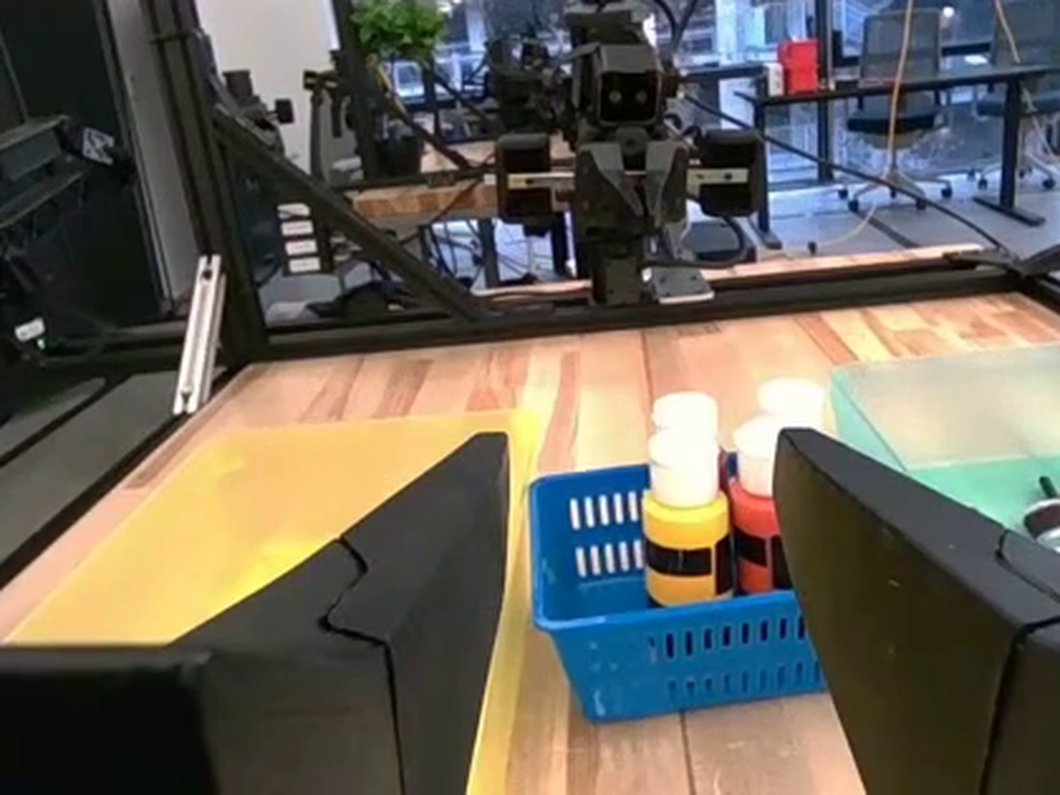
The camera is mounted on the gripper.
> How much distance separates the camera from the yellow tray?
0.46 m
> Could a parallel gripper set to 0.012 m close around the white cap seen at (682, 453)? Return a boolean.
false
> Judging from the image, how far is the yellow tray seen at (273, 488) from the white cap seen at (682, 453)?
0.26 m
